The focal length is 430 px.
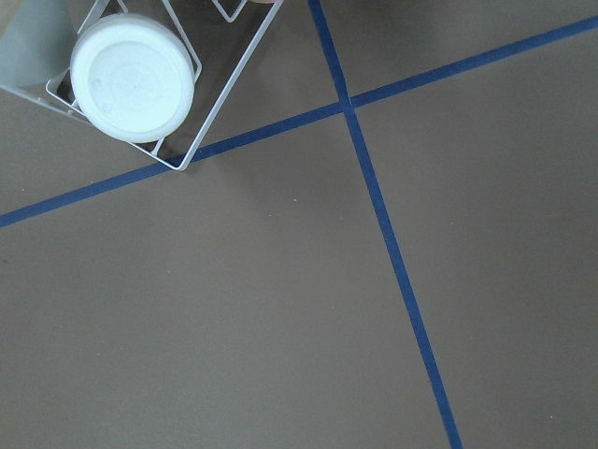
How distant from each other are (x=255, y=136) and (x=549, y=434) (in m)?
0.376

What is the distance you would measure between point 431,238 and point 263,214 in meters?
0.149

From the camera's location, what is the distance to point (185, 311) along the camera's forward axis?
1.278ft

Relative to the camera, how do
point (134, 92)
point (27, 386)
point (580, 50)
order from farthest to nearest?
point (27, 386), point (580, 50), point (134, 92)

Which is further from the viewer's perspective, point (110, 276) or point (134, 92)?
point (110, 276)

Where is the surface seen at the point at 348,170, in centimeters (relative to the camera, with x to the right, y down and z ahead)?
(4.3, -4.9, 38.0)

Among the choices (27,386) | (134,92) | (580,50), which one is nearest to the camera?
(134,92)

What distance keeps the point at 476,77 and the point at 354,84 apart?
0.105m

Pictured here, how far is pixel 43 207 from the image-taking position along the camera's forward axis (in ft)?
1.267

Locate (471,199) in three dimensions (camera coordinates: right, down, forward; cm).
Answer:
(15.0, -2.4, 37.9)

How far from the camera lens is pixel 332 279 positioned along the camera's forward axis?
15.19 inches

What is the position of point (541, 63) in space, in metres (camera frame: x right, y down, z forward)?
(0.207, -0.140, 0.371)

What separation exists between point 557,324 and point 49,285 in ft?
1.491

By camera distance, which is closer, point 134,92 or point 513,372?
point 134,92

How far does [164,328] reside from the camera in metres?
0.391

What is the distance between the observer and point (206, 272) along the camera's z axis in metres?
0.387

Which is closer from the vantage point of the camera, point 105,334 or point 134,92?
point 134,92

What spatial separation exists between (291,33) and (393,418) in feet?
1.154

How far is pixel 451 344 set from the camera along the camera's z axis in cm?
38.8

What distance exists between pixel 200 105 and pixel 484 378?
0.349m

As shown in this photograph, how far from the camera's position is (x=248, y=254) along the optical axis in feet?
1.265

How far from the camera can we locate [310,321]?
0.388 metres

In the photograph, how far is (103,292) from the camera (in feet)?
1.277
